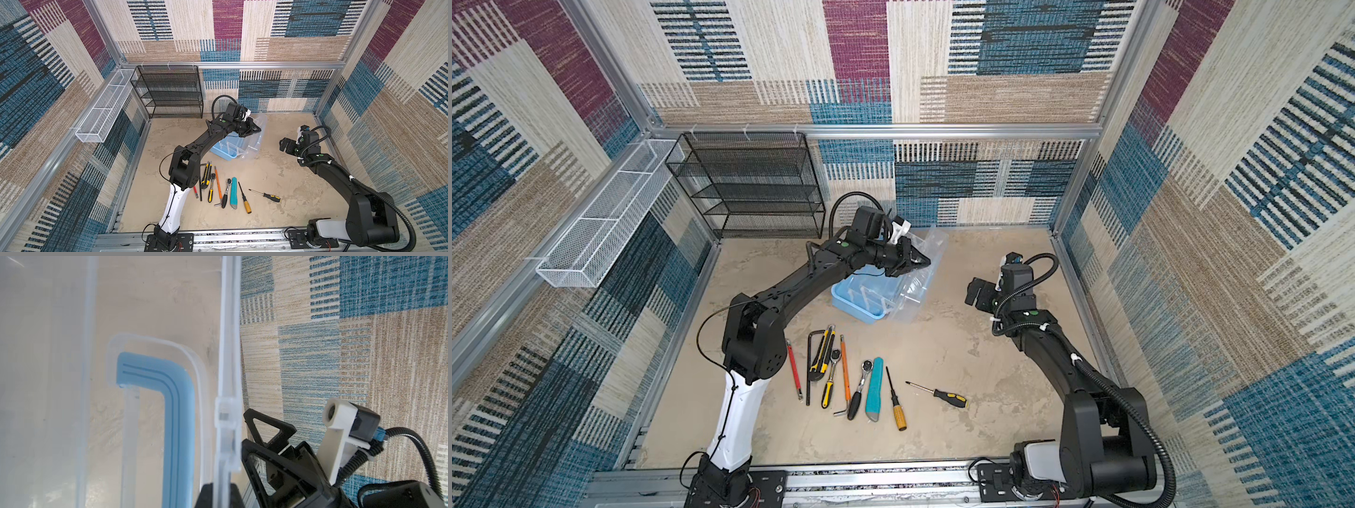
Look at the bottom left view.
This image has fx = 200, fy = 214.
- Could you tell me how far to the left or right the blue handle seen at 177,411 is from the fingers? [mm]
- 24 millimeters to the left or so.
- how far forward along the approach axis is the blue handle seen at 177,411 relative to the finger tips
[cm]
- Approx. 3.6 centimeters.
